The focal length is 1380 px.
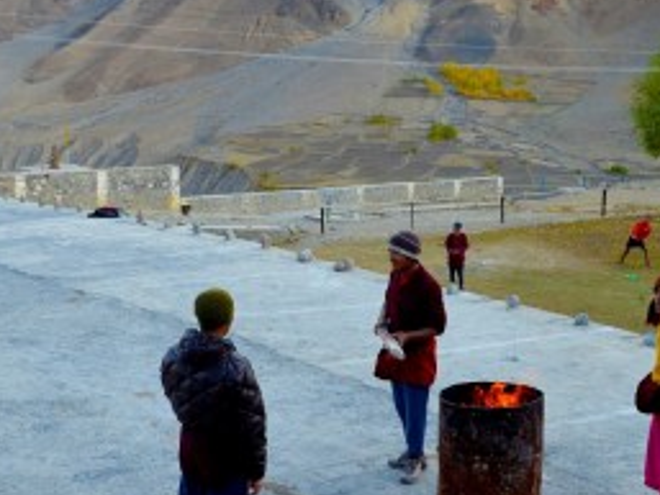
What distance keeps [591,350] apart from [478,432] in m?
4.90

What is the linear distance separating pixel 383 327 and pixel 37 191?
820 inches

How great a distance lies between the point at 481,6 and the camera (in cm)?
8031

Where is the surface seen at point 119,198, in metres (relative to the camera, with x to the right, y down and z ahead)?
(-4.66, -1.08, 30.42)

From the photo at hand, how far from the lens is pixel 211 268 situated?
14.8m

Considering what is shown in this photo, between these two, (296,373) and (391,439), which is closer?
(391,439)

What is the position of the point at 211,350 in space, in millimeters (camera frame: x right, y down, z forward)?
(-473, 411, 5512)

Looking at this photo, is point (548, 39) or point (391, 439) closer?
point (391, 439)

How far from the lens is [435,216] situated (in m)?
37.7

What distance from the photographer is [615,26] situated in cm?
7837

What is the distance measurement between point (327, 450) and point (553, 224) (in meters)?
26.9

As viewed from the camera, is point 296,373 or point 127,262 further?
point 127,262

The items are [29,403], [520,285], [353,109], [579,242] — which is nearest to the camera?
[29,403]

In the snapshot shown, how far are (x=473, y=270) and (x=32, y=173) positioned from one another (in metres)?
9.14

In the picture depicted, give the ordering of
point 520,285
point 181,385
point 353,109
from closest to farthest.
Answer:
point 181,385 → point 520,285 → point 353,109

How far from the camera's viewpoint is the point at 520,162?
176 feet

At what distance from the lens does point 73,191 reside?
2881cm

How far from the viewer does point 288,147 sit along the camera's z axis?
57.6m

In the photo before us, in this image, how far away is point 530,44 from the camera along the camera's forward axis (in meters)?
77.4

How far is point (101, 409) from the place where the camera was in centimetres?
900

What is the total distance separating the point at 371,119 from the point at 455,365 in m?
53.2

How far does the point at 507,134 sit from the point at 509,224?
26669 millimetres

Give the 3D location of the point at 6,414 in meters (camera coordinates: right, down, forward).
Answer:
(-2.09, 1.08, 8.80)
